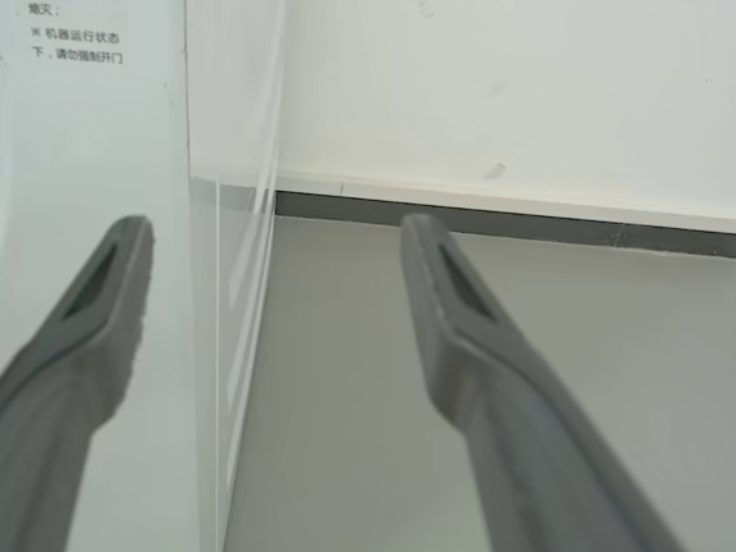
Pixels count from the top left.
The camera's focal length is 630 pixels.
At what distance from the camera does the dark skirting at (x=512, y=224) appear? In cm, please.
=> Around 94.0cm.
At what distance from the camera does the spot at pixel (x=68, y=223) appear? In cm, please.
=> Around 22.4cm.
At what distance from the camera does the spot at pixel (x=549, y=112) appear? In cm, please.
=> Around 83.6cm.
At what distance from the camera does the spot at pixel (x=28, y=550) appear? In cm, please.
=> Around 6.2cm.
